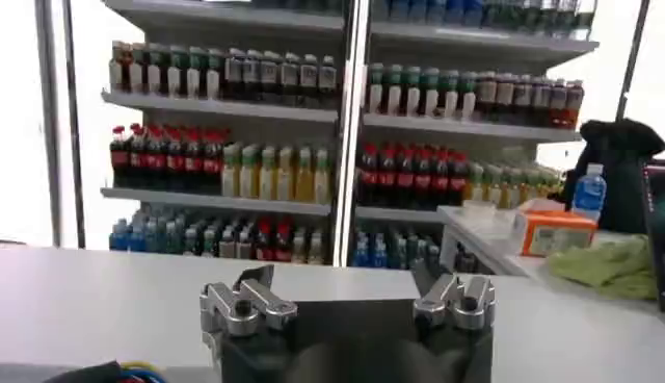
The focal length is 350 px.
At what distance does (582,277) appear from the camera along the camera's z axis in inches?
24.72

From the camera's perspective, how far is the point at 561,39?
51.62 inches

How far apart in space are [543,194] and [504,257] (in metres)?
0.78

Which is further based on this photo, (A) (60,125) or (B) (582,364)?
(A) (60,125)

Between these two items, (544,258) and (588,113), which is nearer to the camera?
(544,258)

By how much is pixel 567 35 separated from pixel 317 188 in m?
1.16

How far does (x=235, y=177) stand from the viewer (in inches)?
52.59

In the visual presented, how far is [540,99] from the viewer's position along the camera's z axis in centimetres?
133.7

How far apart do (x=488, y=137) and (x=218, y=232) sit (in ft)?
4.34

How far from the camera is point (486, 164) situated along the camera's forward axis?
1.40 meters

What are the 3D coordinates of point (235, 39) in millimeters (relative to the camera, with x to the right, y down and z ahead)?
(-452, -707, 1526)

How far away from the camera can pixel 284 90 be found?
4.346 ft

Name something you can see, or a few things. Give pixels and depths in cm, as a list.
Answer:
- drink shelves (313,156): 137.1 cm

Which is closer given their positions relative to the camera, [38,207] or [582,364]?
[582,364]

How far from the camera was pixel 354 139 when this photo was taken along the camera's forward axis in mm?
1183

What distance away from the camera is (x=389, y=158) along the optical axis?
1.36 m

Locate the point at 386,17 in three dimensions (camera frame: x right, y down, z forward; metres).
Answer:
(0.192, -0.700, 1.329)

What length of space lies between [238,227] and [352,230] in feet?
1.69
